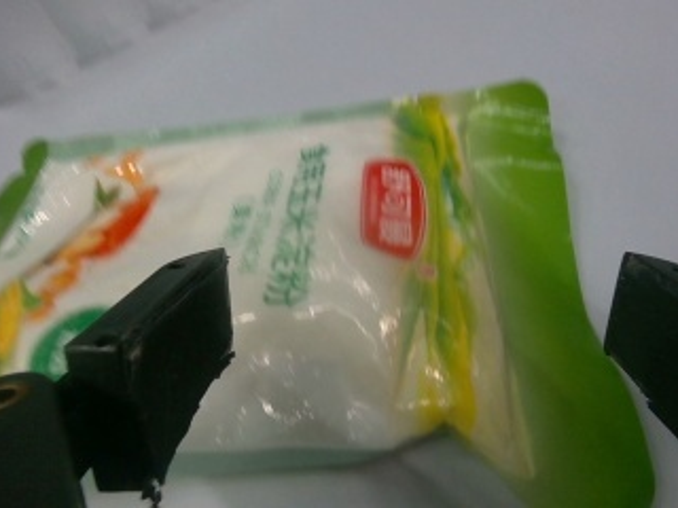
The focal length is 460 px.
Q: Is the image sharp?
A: No, it is rather blurry, and the printed text is hard to read.
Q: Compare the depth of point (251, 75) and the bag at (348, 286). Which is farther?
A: Farther: point (251, 75)
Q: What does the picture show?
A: A white and green plastic food bag with a red label lies on a pale surface between dark gripper fingers.
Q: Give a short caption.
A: A sealed bag with green edges, seen from a gripper's camera.
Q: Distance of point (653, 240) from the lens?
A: The camera is 14.9 cm from point (653, 240).
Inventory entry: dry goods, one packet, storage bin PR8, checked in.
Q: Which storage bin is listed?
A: The storage bin listed is PR8.
